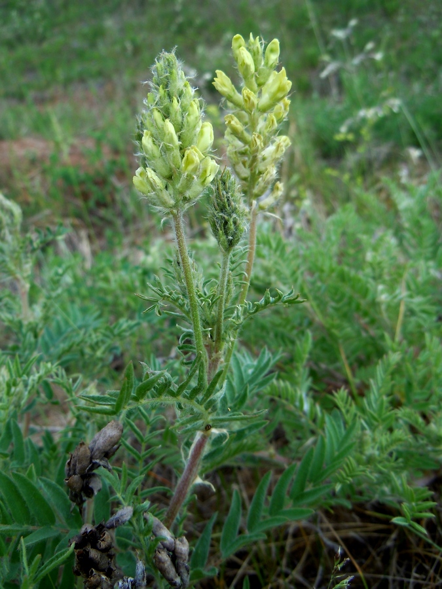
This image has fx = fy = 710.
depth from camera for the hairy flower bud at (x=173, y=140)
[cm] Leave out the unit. 23.2
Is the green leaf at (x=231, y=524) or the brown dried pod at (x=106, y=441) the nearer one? brown dried pod
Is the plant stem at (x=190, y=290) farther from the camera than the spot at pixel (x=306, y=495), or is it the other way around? spot at pixel (x=306, y=495)
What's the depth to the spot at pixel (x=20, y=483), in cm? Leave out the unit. 26.8
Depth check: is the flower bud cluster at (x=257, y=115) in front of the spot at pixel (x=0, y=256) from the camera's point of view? yes
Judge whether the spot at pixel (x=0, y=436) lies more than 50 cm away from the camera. no
